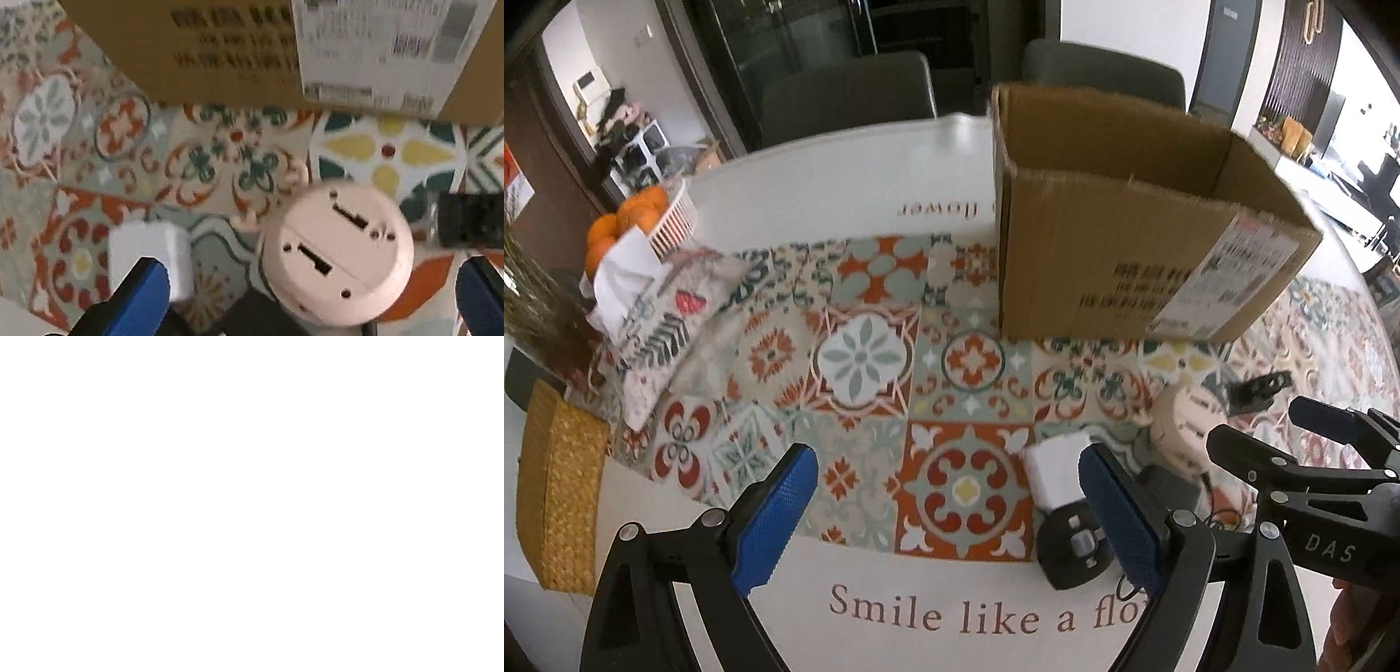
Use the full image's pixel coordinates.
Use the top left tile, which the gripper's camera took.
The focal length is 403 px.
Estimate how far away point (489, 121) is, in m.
0.212
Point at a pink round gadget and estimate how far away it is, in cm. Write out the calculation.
Pixel: (340, 258)
Opposite edges: (279, 300), (398, 208)
Span in pixels = √((398 - 279)² + (300 - 208)²) = 150 px
Physical span ≈ 7.1 cm
Depth = focal length × physical span / span in pixels = 403 × 7.1 / 150 = 19.1 cm
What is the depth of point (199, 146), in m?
0.249
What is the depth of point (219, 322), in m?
0.182
